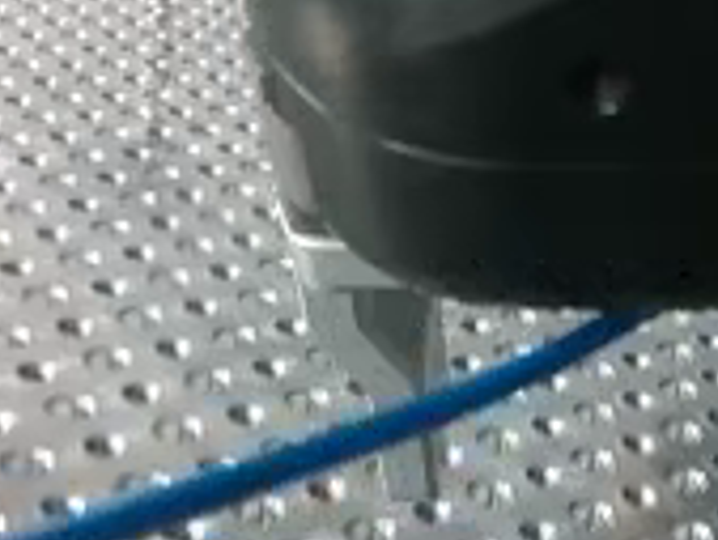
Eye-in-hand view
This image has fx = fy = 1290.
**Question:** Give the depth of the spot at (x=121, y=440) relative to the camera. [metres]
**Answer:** 0.247 m

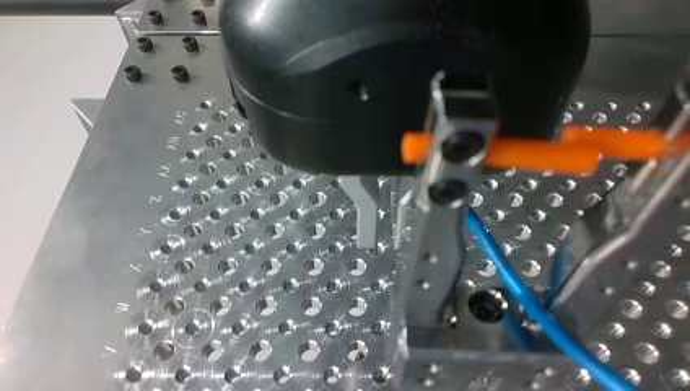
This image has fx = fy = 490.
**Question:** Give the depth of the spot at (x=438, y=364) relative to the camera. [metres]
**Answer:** 0.081 m

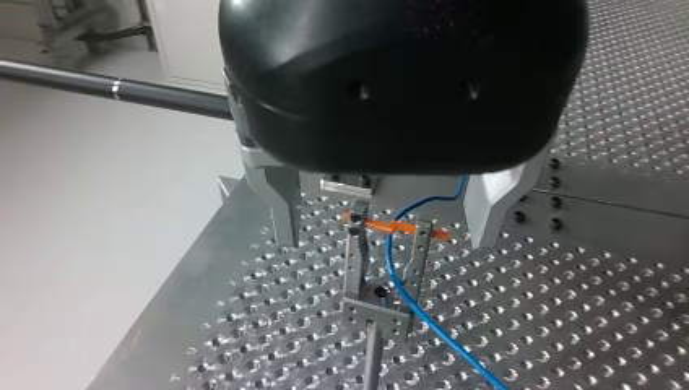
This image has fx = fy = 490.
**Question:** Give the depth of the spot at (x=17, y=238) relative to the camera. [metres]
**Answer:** 1.398 m

